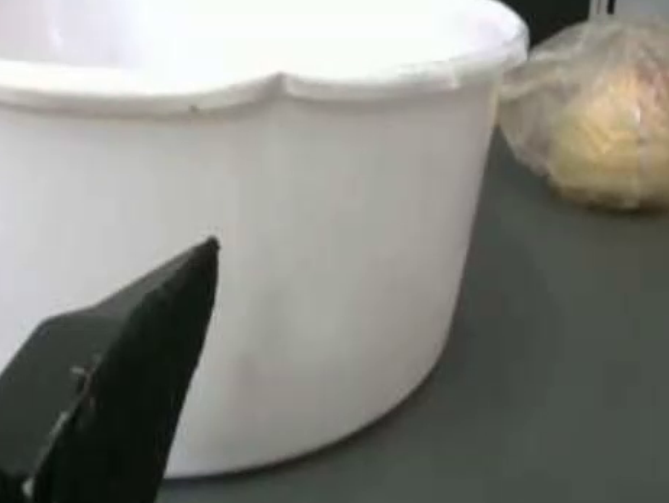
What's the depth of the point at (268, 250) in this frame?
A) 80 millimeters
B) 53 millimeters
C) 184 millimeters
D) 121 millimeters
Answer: C)
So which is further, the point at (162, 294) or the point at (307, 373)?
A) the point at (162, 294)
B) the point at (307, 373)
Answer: B)
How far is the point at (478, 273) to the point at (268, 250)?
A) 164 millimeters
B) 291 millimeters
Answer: A)
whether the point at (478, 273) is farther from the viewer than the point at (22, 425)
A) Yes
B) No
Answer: A)
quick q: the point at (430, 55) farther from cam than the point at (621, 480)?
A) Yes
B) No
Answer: A)
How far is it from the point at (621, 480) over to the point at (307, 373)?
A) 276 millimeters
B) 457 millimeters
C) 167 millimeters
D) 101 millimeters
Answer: D)
